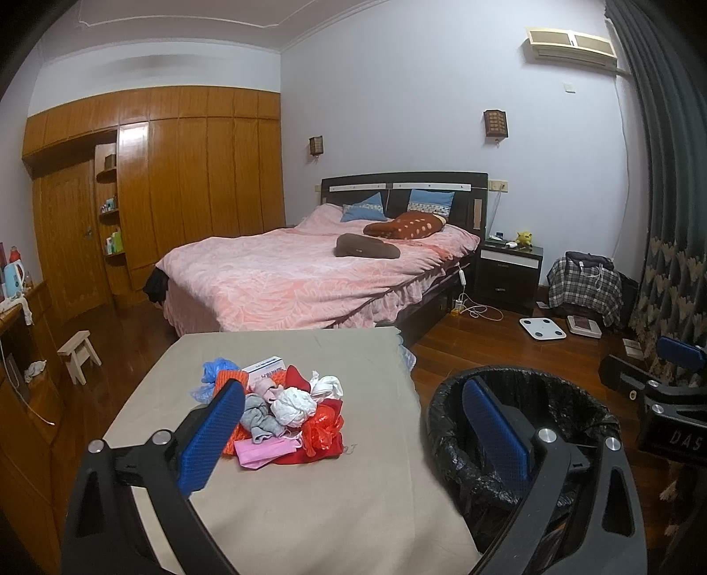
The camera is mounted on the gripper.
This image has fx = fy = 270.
Q1. the depth at the pink cover at x=309, y=274? Roughly is fine. Spell it out.
A1. One hundred three centimetres.

Q2. Estimate the camera's range to the white scale at x=541, y=328. Roughly is fine. Spell it out.
A2. One hundred fifty centimetres.

Q3. How far does the camera sit from pixel x=417, y=289? Roughly is fine. Spell it out.
A3. One hundred forty centimetres.

Q4. Compute the norm of the vector from pixel x=405, y=118 to the pink cover at x=309, y=274. Roughly is fine. Spell it out.
A4. Two hundred fourteen centimetres.

Q5. From the camera's point of view, which is nearer: pixel x=366, y=74 or the beige-covered table at x=309, y=509?
A5. The beige-covered table at x=309, y=509.

Q6. depth from camera for the dark nightstand at x=508, y=274
Roughly is fine. Spell it out.
A6. One hundred seventy-two centimetres.

Q7. What's the depth of pixel x=462, y=340 in this frame? Roughly is fine. Spell it out.
A7. One hundred forty-nine centimetres.

